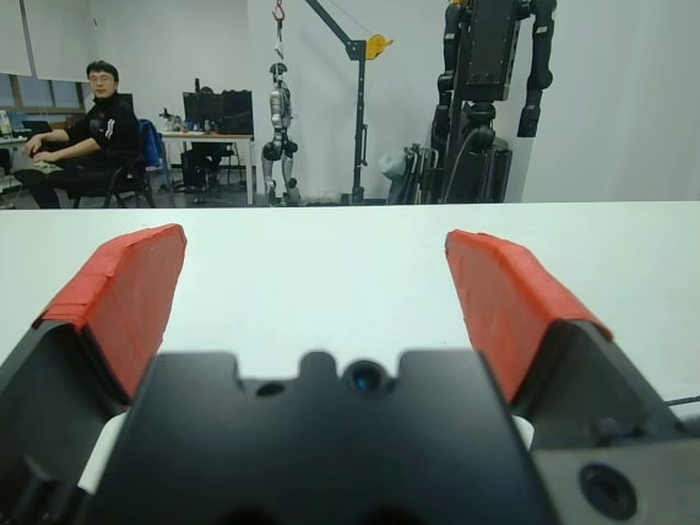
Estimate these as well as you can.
[INFO] est. distance the spot at pixel column 503, row 214 to the spot at pixel column 642, row 149 (feet): 6
[INFO] closer to viewer the spot at pixel column 503, row 214 vs the spot at pixel column 416, row 308: spot at pixel column 416, row 308
[INFO] closer: the spot at pixel column 38, row 86 or the spot at pixel column 243, row 272: spot at pixel column 243, row 272
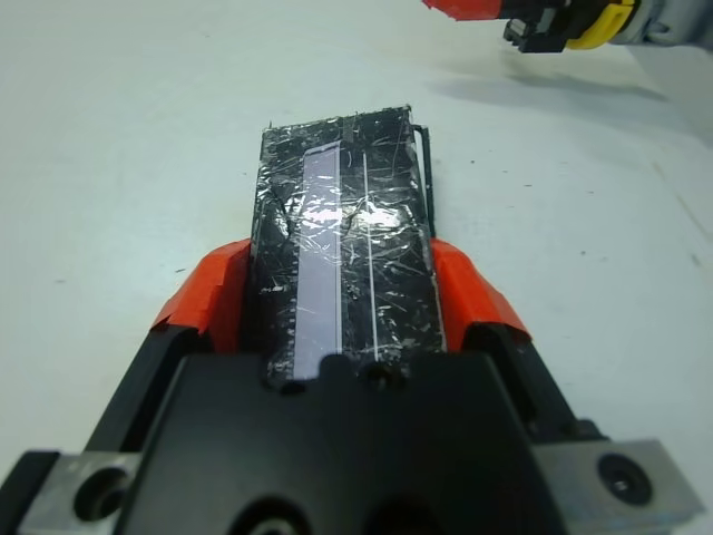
[INFO] est. distance the spot at pixel column 133, row 147 to the spot at pixel column 631, row 104 (feet): 1
[INFO] closer to viewer the lid at column 340, row 251 vs the spot at pixel column 173, row 188: lid at column 340, row 251
[INFO] closer: the spot at pixel column 650, row 265 or the spot at pixel column 626, row 27: spot at pixel column 650, row 265
